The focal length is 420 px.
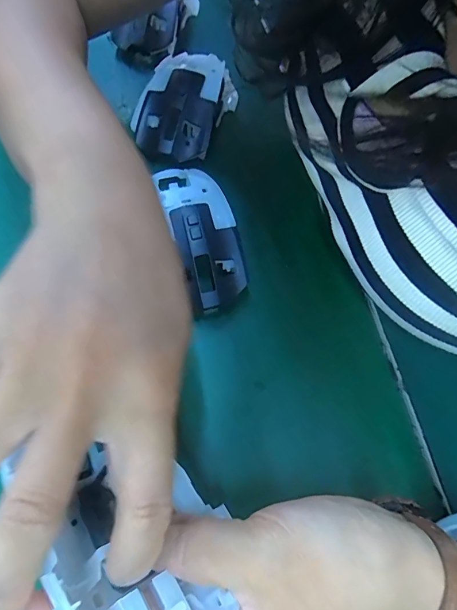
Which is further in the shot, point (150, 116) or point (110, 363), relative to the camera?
point (150, 116)

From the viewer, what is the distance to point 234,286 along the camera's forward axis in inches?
10.53

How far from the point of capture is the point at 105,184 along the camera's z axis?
0.169 meters

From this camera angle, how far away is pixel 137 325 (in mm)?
137

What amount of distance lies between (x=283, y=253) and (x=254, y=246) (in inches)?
0.84

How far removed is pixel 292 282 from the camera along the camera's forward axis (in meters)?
0.294

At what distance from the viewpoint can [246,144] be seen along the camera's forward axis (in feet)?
1.116

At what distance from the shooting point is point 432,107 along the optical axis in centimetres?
18.5

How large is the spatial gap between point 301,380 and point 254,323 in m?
0.047

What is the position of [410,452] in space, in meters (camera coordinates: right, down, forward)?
(0.110, 0.090, 0.255)

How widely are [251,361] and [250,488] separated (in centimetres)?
7.5

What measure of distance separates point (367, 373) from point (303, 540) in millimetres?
154

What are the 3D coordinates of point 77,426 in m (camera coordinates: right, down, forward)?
(-0.046, 0.037, 0.121)

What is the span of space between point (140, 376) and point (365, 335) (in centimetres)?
19.0

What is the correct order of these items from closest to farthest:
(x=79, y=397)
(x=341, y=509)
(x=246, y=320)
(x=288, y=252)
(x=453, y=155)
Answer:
(x=79, y=397) < (x=341, y=509) < (x=453, y=155) < (x=246, y=320) < (x=288, y=252)

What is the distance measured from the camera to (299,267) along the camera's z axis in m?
0.301

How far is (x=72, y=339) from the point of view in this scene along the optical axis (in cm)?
12.7

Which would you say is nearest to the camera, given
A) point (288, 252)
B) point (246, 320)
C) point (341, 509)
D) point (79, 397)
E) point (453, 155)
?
point (79, 397)

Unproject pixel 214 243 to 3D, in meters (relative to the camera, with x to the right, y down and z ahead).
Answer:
(-0.009, -0.038, 0.263)

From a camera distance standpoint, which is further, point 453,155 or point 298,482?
point 298,482

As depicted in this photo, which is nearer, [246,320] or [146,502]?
[146,502]

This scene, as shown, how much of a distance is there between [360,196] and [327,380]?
113 millimetres

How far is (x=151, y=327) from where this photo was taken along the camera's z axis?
0.459ft
